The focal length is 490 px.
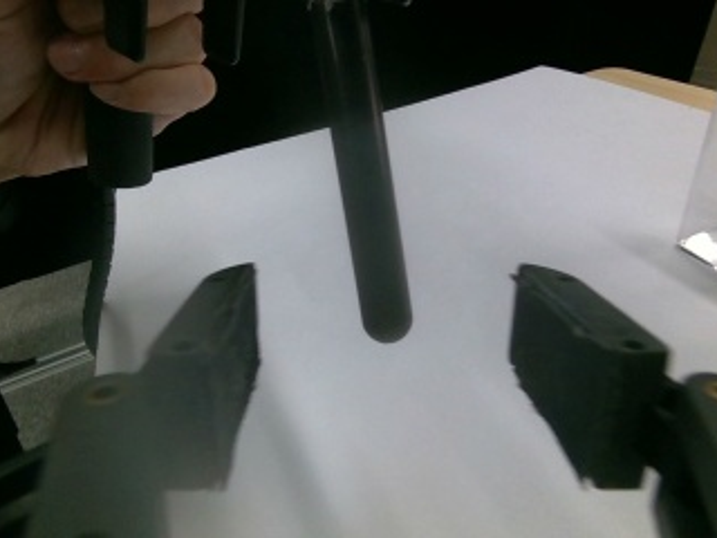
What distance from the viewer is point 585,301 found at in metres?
0.085

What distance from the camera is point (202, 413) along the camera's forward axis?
0.069 m

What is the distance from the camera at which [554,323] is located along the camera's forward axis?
0.084 meters

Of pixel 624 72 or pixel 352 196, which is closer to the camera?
pixel 352 196

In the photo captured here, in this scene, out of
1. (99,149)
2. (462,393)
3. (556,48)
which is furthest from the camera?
(556,48)

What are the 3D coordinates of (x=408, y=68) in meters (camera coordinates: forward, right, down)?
(0.857, 0.089, -0.353)

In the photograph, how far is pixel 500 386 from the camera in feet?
0.731

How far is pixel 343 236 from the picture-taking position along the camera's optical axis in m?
0.342

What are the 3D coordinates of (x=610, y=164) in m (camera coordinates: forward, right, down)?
(0.366, 0.188, -0.078)

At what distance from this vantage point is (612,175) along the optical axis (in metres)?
0.355

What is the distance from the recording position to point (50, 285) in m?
1.652

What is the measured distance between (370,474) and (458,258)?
0.150 metres

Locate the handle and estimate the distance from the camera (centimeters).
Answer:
(370, 245), 10.3 centimeters

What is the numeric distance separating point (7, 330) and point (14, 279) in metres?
0.190

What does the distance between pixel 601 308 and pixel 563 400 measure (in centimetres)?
1.7

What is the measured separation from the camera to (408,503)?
0.611 ft

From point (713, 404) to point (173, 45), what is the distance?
17.0 centimetres

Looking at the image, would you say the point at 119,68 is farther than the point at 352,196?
Yes
